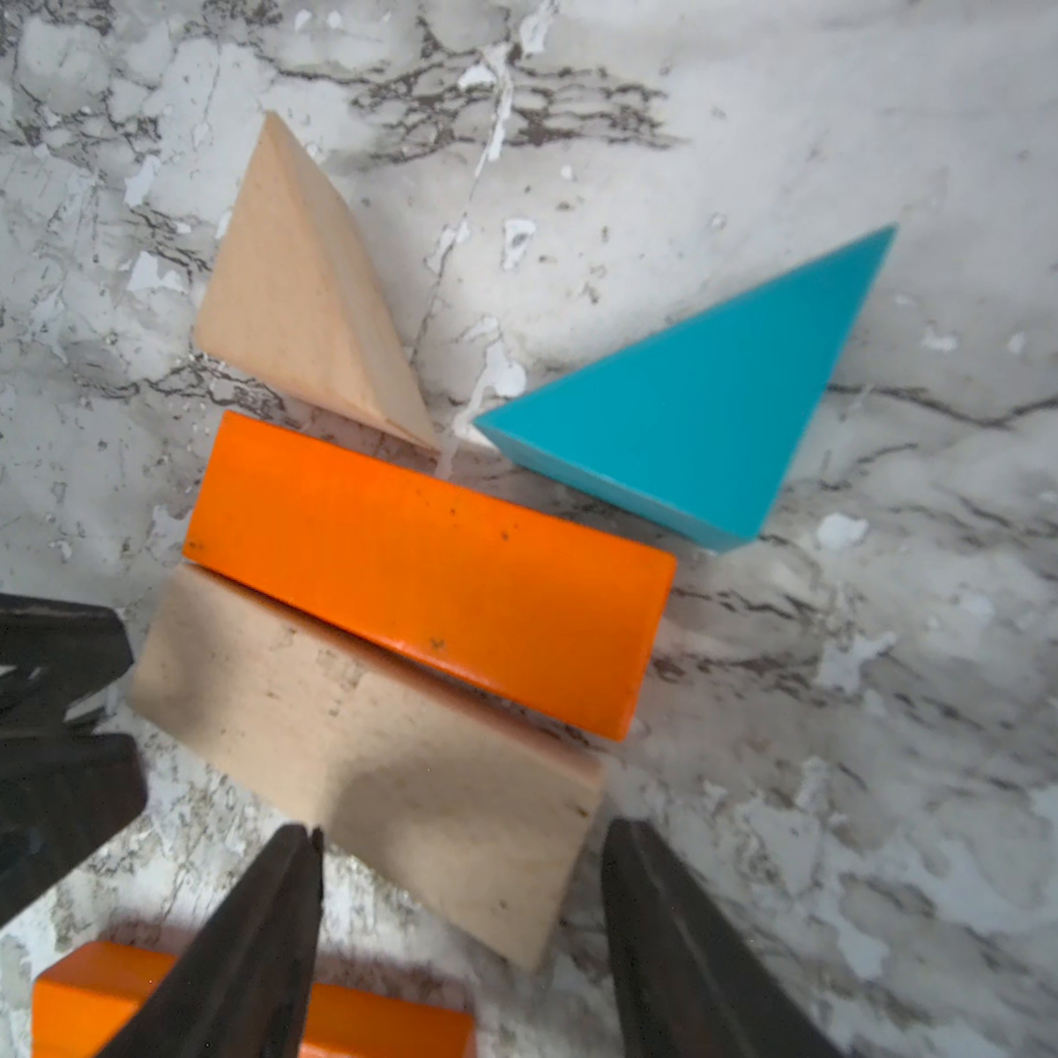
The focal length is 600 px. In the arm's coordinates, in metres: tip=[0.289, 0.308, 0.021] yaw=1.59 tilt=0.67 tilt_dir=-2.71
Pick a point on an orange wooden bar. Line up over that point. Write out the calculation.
Orange wooden bar: pixel (498, 592)
Spot straight below the gripper: (446, 865)
Error right in the picture ≈ 0.010 m
Error up in the picture ≈ 0.040 m
Picture right, in the arm's axes = (cos(yaw), sin(yaw)) = (cos(1.59), sin(1.59)) = (-0.019, 1.000)
Picture up, in the arm's axes = (-sin(yaw), cos(yaw)) = (-1.000, -0.019)
Move = error right × picture right + error up × picture up = 0.010 × (-0.019, 1.000) + 0.040 × (-1.000, -0.019) = (-0.040, 0.009) m
New position = tip + move = (0.289, 0.308) + (-0.040, 0.009) = (0.249, 0.317) m
Length of the move = √((-0.040)² + 0.009²) = 0.041 m
Lined up already (within 0.02 m)? 0.041 ≥ 0.02, so no
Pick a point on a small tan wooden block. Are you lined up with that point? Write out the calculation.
Small tan wooden block: pixel (439, 787)
Spot straight below the gripper: (446, 865)
Error right in the picture ≈ 0.000 m
Error up in the picture ≈ 0.012 m
Picture right, in the arm's axes = (cos(yaw), sin(yaw)) = (cos(1.59), sin(1.59)) = (-0.019, 1.000)
Picture up, in the arm's axes = (-sin(yaw), cos(yaw)) = (-1.000, -0.019)
Move = error right × picture right + error up × picture up = 0.000 × (-0.019, 1.000) + 0.012 × (-1.000, -0.019) = (-0.012, 0.000) m
New position = tip + move = (0.289, 0.308) + (-0.012, 0.000) = (0.277, 0.308) m
Length of the move = √((-0.012)² + 0.000²) = 0.012 m
Lined up (within 0.02 m)? 0.012 < 0.02, so yes
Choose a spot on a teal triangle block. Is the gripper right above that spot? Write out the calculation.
Teal triangle block: pixel (668, 428)
Spot straight below the gripper: (446, 865)
Error right in the picture ≈ 0.035 m
Error up in the picture ≈ 0.058 m
Picture right, in the arm's axes = (cos(yaw), sin(yaw)) = (cos(1.59), sin(1.59)) = (-0.019, 1.000)
Picture up, in the arm's axes = (-sin(yaw), cos(yaw)) = (-1.000, -0.019)
Move = error right × picture right + error up × picture up = 0.035 × (-0.019, 1.000) + 0.058 × (-1.000, -0.019) = (-0.059, 0.034) m
New position = tip + move = (0.289, 0.308) + (-0.059, 0.034) = (0.230, 0.342) m
Length of the move = √((-0.059)² + 0.034²) = 0.068 m
Lined up (within 0.02 m)? 0.068 ≥ 0.02, so no
